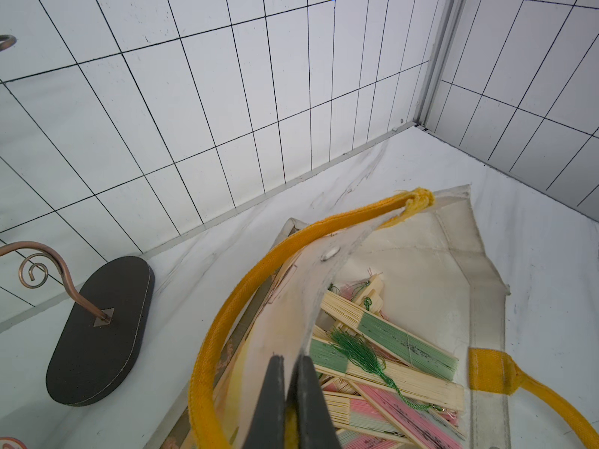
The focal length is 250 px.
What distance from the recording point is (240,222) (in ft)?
1.675

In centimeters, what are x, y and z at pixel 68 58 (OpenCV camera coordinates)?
(-27.3, -18.3, 28.6)

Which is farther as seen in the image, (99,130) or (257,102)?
(257,102)

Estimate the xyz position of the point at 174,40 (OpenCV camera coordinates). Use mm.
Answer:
(-170, -234, 334)

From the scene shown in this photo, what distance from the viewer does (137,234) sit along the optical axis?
18.05 inches

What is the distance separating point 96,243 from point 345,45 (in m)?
0.570

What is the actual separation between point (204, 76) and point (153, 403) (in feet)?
1.435

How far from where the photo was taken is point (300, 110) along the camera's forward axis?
1.687ft

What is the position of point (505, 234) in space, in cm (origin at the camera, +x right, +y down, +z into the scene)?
(36.6, 1.7, 46.7)

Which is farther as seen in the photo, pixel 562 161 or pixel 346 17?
pixel 562 161

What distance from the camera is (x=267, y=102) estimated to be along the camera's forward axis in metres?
0.464

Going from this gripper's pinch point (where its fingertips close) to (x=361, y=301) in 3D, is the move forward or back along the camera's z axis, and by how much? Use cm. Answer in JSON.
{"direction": "forward", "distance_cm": 23.8}

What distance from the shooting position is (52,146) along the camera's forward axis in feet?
1.053

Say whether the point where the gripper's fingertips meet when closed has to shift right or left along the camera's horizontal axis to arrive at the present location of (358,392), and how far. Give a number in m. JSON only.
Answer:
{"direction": "right", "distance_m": 0.067}

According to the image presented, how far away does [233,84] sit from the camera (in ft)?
1.349

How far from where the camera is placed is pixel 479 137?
26.28 inches

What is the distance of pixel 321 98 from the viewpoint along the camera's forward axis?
52.9 cm

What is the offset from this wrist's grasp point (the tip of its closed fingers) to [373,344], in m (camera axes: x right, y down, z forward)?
(0.092, 0.083, 0.209)

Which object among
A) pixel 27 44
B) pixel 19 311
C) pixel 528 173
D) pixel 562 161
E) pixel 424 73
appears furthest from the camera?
pixel 424 73

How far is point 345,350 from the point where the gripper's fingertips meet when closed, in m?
0.222

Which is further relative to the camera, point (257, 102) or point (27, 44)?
point (257, 102)

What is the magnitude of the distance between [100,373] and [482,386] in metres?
0.461

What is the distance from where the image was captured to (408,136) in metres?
0.670

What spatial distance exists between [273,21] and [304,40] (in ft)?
0.221

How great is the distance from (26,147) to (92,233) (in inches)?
5.90

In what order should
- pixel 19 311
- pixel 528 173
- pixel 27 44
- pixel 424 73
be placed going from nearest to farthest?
pixel 27 44, pixel 19 311, pixel 528 173, pixel 424 73

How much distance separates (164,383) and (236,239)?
0.238 metres
